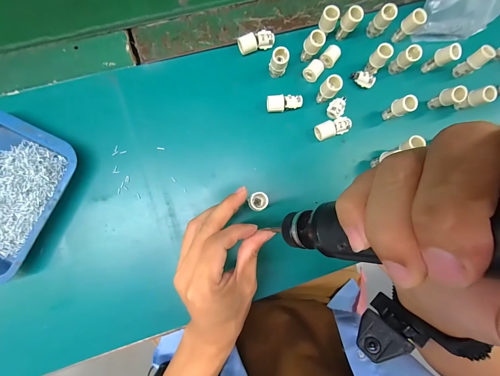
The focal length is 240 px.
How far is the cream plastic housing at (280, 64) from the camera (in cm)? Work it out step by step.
Opposite edges: (283, 46), (274, 78)
Actual size ≈ 4.0 cm
Size in pixels = √((283 − 274)² + (78 − 46)²) = 33 px
Depth = focal length × actual size ÷ size in pixels = 240 × 4.0 ÷ 33 = 29.1 cm
